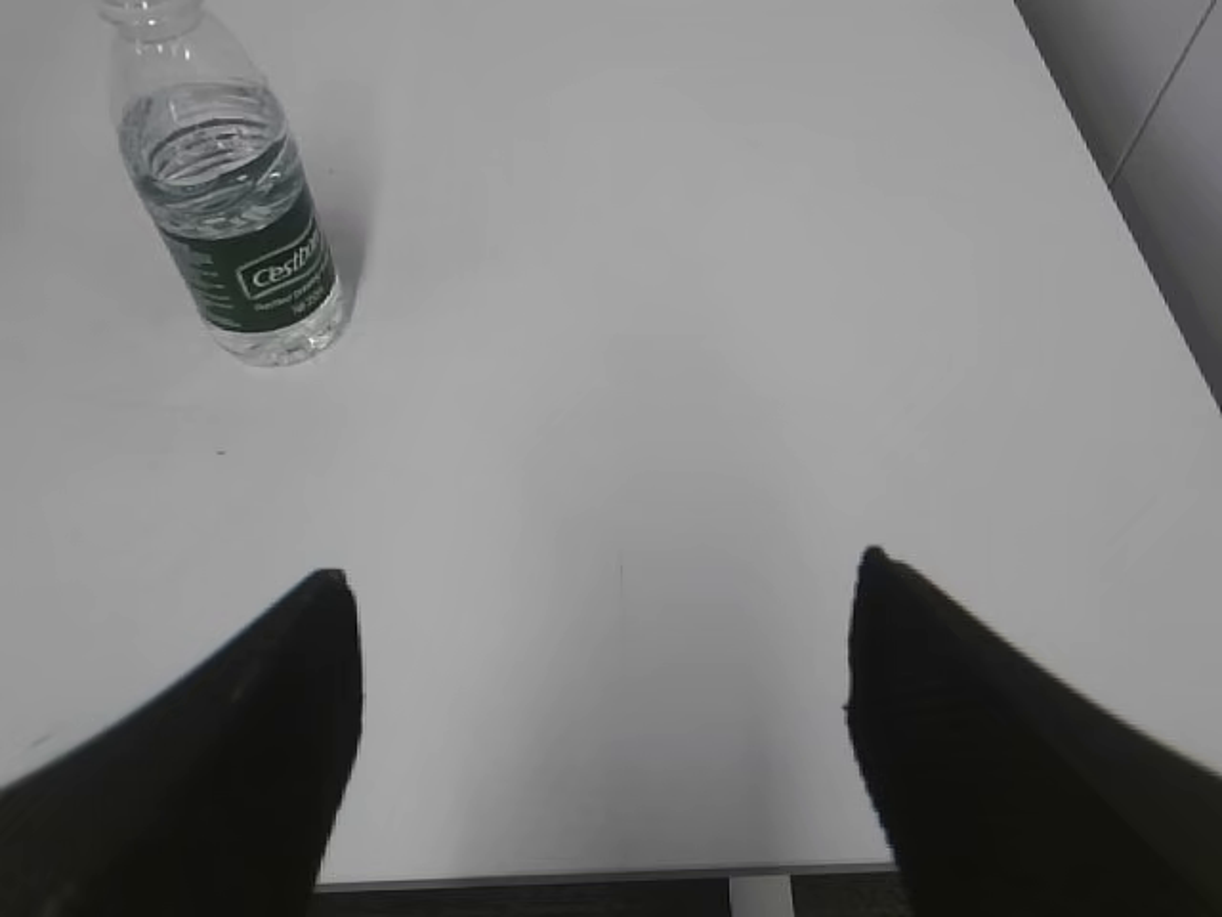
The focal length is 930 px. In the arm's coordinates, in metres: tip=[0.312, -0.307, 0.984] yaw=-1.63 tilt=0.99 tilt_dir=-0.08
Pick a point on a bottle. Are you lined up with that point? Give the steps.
Bottle: at (205, 142)
Going straight down, the gripper lands at: (584, 863)
Offset right in the image ≈ -0.131 m
Offset up in the image ≈ 0.216 m
Image right, in the arm's axes = (cos(yaw), sin(yaw)) = (cos(-1.63), sin(-1.63)) = (-0.059, -0.998)
Image up, in the arm's axes = (-sin(yaw), cos(yaw)) = (0.998, -0.059)
Move = offset right × image right + offset up × image up = -0.131 × (-0.059, -0.998) + 0.216 × (0.998, -0.059) = (0.223, 0.118) m
Goal = tip + move = (0.312, -0.307) + (0.223, 0.118) = (0.535, -0.189) m
Length of the move = √(0.223² + 0.118²) = 0.252 m
Lined up (within 0.02 m)? 0.252 ≥ 0.02, so no
